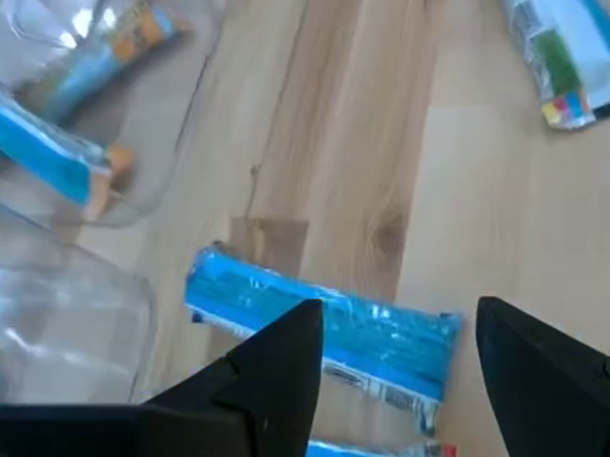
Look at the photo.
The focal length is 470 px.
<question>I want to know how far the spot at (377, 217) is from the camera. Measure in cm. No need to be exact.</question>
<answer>It's roughly 19 centimeters from the lens.</answer>
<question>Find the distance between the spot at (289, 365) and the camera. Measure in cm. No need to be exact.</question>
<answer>About 8 centimeters.</answer>
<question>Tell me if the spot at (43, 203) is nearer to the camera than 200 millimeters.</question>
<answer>no</answer>
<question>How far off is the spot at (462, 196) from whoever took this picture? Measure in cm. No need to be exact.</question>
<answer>18 centimeters from the camera.</answer>
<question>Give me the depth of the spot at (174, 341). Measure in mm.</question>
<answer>Roughly 211 millimeters from the viewpoint.</answer>
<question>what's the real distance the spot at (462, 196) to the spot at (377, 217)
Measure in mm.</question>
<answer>It comes to 36 millimeters.</answer>
